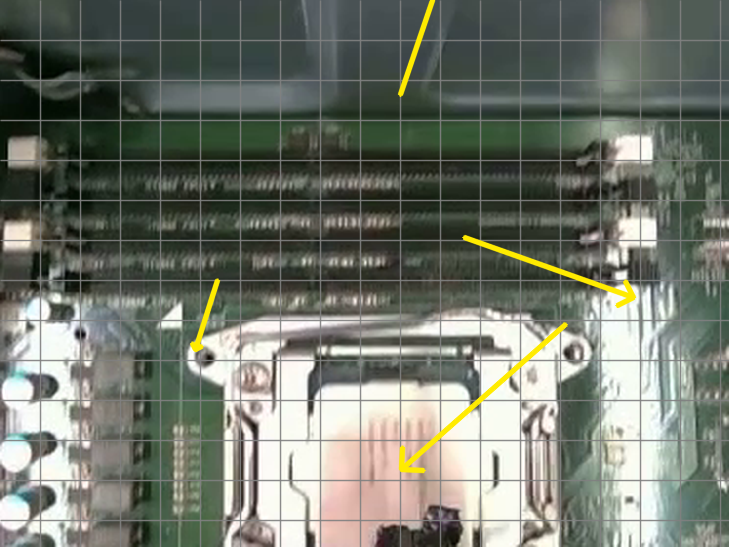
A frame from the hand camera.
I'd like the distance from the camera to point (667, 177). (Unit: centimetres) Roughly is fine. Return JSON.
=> {"answer_cm": 21}
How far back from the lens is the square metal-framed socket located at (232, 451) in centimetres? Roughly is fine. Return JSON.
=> {"answer_cm": 20}
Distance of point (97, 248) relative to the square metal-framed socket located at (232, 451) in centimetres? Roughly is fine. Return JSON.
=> {"answer_cm": 6}
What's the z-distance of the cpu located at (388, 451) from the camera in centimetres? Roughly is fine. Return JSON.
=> {"answer_cm": 19}
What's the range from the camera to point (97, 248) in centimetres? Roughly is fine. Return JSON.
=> {"answer_cm": 20}
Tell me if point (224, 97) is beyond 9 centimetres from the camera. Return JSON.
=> {"answer": true}
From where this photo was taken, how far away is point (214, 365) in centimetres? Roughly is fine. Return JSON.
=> {"answer_cm": 20}
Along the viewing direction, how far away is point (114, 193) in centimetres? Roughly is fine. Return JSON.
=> {"answer_cm": 20}
